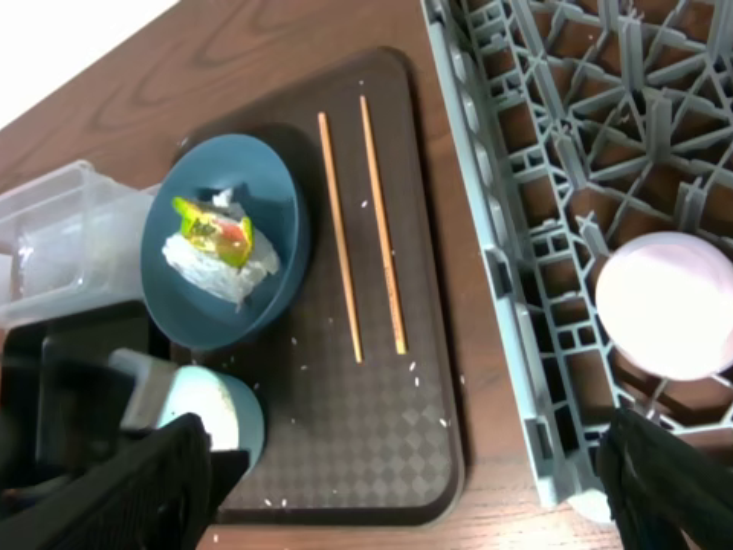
Is it the point at (x=40, y=104) or the point at (x=477, y=69) that's closer to the camera?
a: the point at (x=40, y=104)
b: the point at (x=477, y=69)
b
Distance from the point at (x=533, y=262) to the point at (x=477, y=69)?
a: 8.4 cm
b: 15.4 cm
c: 28.1 cm
d: 51.4 cm
b
Which one is deeper in the image, the point at (x=245, y=126) or the point at (x=533, y=262)?
a: the point at (x=245, y=126)
b: the point at (x=533, y=262)
a
How far is the point at (x=536, y=504) from me, looking through this camera?
a: 16.1 cm
b: 33.6 cm
b
is the point at (x=506, y=430) behind the point at (x=80, y=141) depth-wise
a: Yes
b: No
b
dist the point at (x=40, y=104) to the point at (x=536, y=504)?
a: 43.1 cm
b: 169.5 cm
c: 21.8 cm
d: 85.5 cm
d
